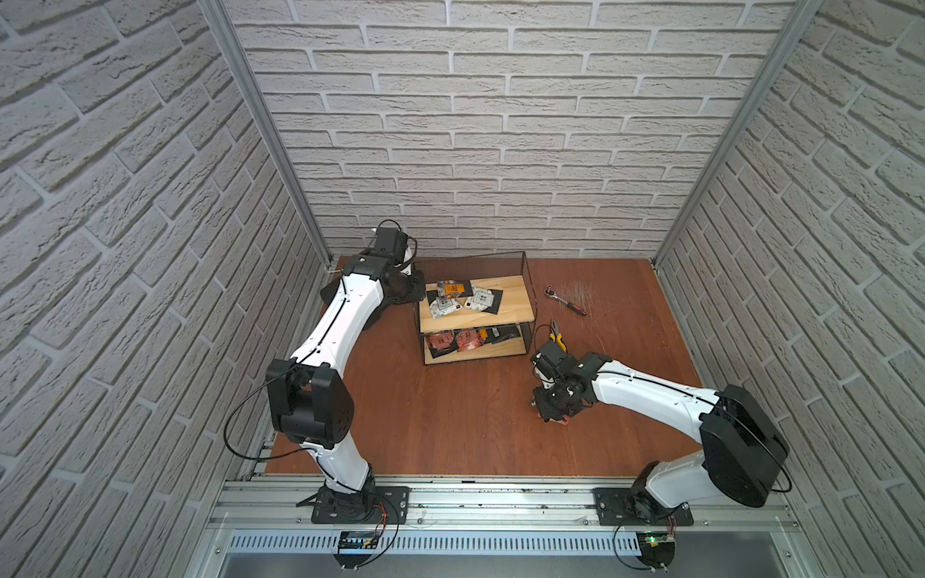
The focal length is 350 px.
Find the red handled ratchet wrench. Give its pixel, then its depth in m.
(549, 290), 1.120 m
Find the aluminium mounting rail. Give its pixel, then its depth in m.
(438, 508), 0.766 m
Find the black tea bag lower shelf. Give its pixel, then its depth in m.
(495, 334), 1.009 m
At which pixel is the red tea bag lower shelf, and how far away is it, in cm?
(437, 340), 99.4 cm
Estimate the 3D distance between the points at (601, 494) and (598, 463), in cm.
6.8
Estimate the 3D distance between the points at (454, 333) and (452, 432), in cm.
27.1
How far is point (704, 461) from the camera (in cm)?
51.9
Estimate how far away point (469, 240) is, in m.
1.207
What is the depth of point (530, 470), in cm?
80.8
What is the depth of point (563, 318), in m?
1.076
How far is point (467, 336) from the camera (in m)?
0.995
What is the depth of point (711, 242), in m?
1.003
